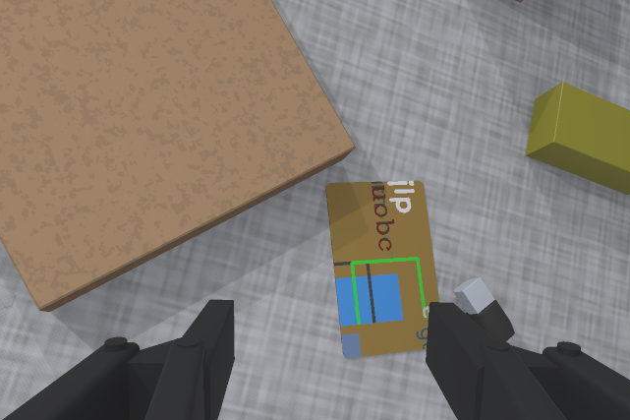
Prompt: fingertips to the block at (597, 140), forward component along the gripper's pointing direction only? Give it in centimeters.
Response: Looks like 14.3 centimeters.

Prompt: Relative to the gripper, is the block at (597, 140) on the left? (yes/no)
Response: no

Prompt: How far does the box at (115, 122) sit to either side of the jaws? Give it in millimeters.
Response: 86 millimeters left, more or less.

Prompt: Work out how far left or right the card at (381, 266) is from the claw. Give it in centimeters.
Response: It comes to 3.2 centimeters right.

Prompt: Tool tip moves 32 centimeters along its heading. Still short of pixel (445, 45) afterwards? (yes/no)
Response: no

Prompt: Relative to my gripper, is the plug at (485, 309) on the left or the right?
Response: Right, judging by the image.

